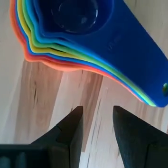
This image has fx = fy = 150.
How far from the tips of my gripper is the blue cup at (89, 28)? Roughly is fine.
From the fingertips, the distance to the blue cup at (89, 28) comes to 6 cm.

